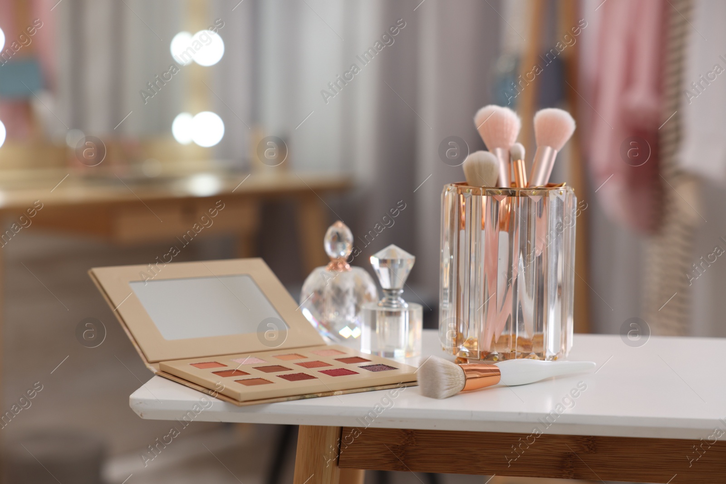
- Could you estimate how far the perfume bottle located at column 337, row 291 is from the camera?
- about 0.867 m
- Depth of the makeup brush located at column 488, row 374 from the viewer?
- about 0.731 m
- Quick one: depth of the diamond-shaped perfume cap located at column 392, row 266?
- about 0.823 m
